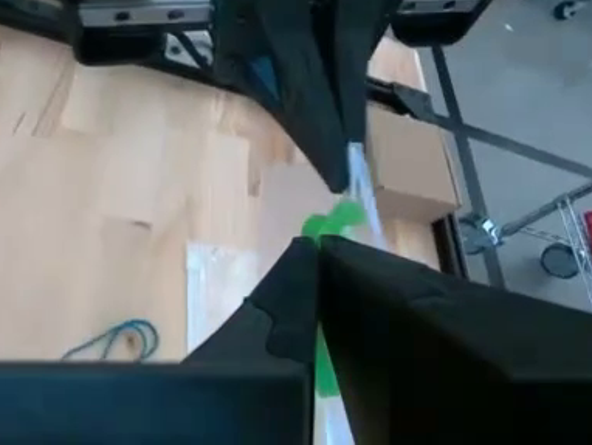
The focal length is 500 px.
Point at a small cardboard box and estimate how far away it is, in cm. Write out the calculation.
Location: (414, 186)
Edge pixels: (401, 117), (422, 220)
Span in the image = √((422 − 401)² + (220 − 117)²) = 105 px
Actual span ≈ 11.7 cm
Distance = focal length × actual span / span in the image = 500 × 11.7 / 105 = 55.7 cm
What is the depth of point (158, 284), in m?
0.404
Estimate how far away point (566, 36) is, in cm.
297.1
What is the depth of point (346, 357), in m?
0.071
